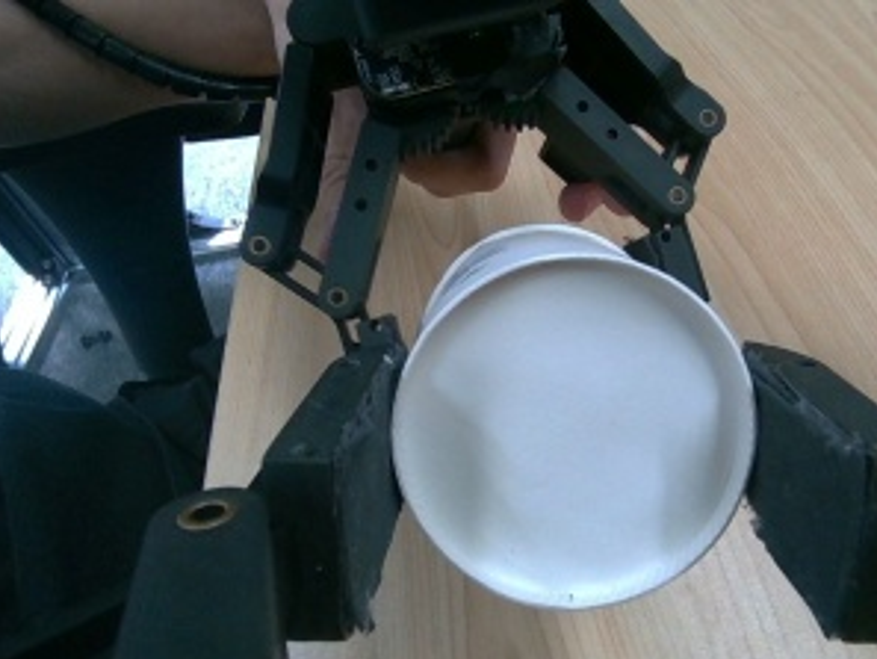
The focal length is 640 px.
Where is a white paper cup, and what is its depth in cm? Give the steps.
Position in the image: (571, 415)
Edges: (417, 341), (729, 517)
Apparent size = sqrt((729 - 417)**2 + (517 - 341)**2) = 358 px
True size ~ 4.9 cm
Depth = focal length * true size / apparent size = 640 * 4.9 / 358 = 8.8 cm
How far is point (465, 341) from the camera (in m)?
0.09
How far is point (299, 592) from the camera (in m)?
0.07
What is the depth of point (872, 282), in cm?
26.3
